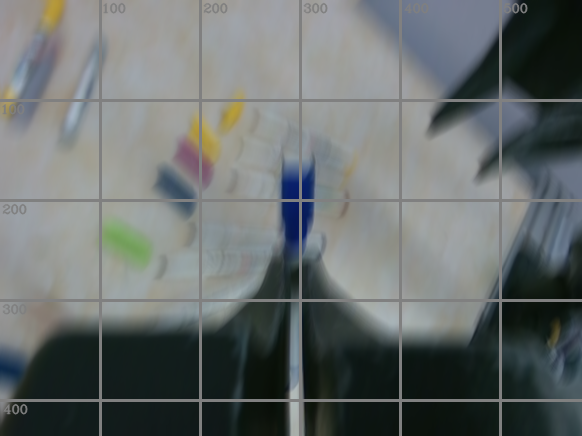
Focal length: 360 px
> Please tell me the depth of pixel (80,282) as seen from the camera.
26.0 cm
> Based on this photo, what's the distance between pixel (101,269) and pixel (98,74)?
19.7 cm
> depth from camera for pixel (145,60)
37.4 cm
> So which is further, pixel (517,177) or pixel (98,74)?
pixel (517,177)
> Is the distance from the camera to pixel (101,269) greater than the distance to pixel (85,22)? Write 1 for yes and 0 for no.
0
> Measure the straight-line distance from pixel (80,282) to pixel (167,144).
14.9 cm
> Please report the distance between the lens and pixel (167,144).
34.2 cm
